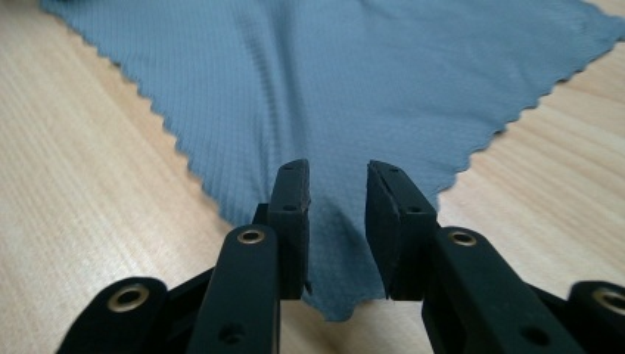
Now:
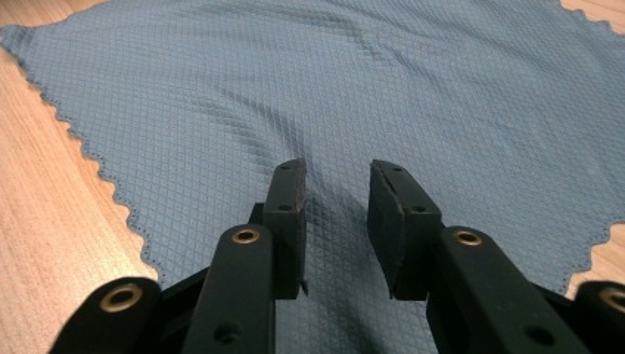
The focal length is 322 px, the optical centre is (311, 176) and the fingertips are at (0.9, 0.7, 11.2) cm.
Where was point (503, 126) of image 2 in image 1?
[444, 49]
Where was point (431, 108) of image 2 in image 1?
[386, 38]
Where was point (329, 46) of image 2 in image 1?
out of view
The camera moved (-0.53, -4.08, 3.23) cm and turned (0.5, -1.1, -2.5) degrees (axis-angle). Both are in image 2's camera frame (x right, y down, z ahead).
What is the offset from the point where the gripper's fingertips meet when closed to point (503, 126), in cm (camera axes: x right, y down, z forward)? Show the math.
Same point in image 1: (444, 49)
Lens distortion: small
Corrected for the turn = (444, 49) rotated by (-0.5, 1.1, 2.5) degrees = (456, 57)
Shift in y = 57 - 126 = -69 px
Pixels from centre = 57 - 176 = -119 px
Depth = (focal length * move down - pixels from centre * move ahead) / shift = (322 * (-4.08) - (-119) * 3.23) / (-69) = (-1313.76 - (-384.37)) / (-69) = -929.39 / (-69) = 13.5 cm
Right of the camera = (x - centre x) * depth / focal length = (503 - 311) * 13.5 / 322 = 8.0 cm
Down from the camera = (y - centre y) * depth / focal length = (126 - 176) * 13.5 / 322 = -2.1 cm
Offset = (right, down, depth) - fingertips = (8.0, -2.1, 13.5) - (0.9, 0.7, 11.2) = (7.1, -2.8, 2.3) cm
Would the fingertips close on that exact spot? no
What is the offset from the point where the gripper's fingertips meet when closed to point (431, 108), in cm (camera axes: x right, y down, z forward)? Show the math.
Same point in image 1: (386, 38)
Lens distortion: small
Corrected for the turn = (386, 38) rotated by (-0.5, 1.1, 2.5) degrees = (398, 44)
Shift in y = 44 - 108 = -64 px
Pixels from centre = 44 - 176 = -132 px
Depth = (focal length * move down - pixels from centre * move ahead) / shift = (322 * (-4.08) - (-132) * 3.23) / (-64) = (-1313.76 - (-426.36)) / (-64) = -887.4 / (-64) = 13.9 cm
Right of the camera = (x - centre x) * depth / focal length = (431 - 311) * 13.9 / 322 = 5.2 cm
Down from the camera = (y - centre y) * depth / focal length = (108 - 176) * 13.9 / 322 = -2.9 cm
Offset = (right, down, depth) - fingertips = (5.2, -2.9, 13.9) - (0.9, 0.7, 11.2) = (4.3, -3.6, 2.7) cm
Would the fingertips close on that exact spot? no
